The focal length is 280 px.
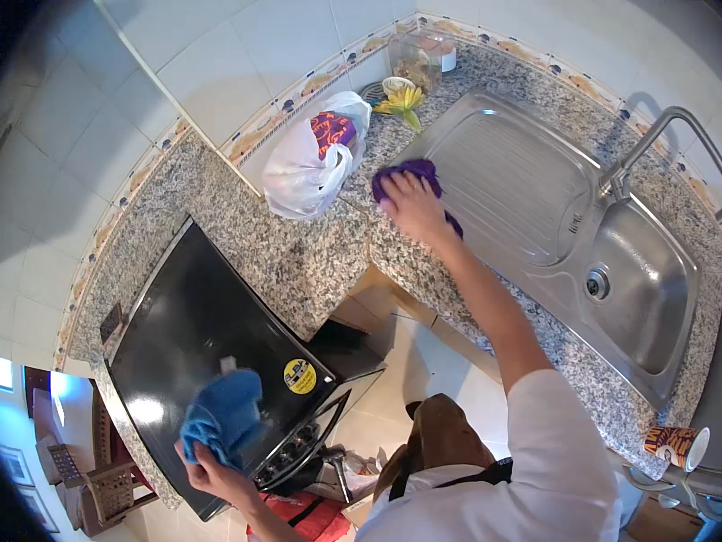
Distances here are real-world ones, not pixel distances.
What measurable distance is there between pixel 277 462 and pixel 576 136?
1.075 metres

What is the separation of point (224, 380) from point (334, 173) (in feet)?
1.103

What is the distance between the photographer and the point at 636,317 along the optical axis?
1.431 ft

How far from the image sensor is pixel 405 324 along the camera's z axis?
4.069 ft

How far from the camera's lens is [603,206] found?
43.1 cm

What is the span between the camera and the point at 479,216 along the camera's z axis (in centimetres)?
49.6

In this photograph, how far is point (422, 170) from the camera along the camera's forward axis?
0.497 m

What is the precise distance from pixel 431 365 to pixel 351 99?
1.098 metres

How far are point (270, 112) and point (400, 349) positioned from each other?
1.075 meters

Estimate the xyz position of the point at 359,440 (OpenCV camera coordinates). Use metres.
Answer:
(-0.019, 0.800, 1.133)

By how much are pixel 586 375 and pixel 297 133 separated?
0.690 metres

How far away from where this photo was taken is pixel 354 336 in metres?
1.177

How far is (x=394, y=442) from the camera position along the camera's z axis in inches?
44.50

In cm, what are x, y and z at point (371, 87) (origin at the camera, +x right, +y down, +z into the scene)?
(1.9, -47.0, 59.7)

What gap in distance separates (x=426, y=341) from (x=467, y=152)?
0.866 m

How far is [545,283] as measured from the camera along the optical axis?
422 millimetres

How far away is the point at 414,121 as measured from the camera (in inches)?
22.08

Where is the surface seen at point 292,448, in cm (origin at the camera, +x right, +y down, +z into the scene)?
(-15.8, 39.1, 50.7)
